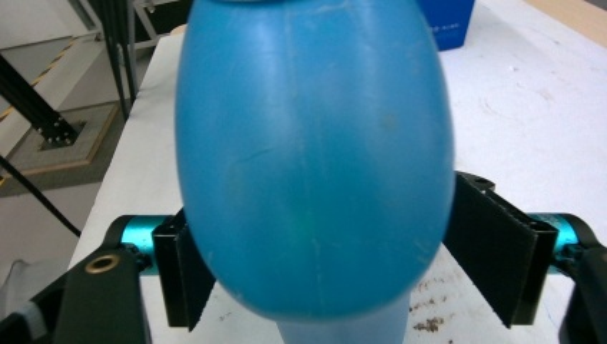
Seen from the camera, pixel (153,177) lies at a depth of 0.281 meters.
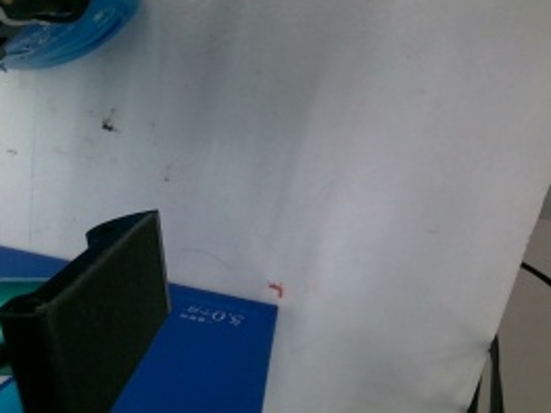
Seen from the camera, pixel (15,245) lies at a depth of 0.289 meters.
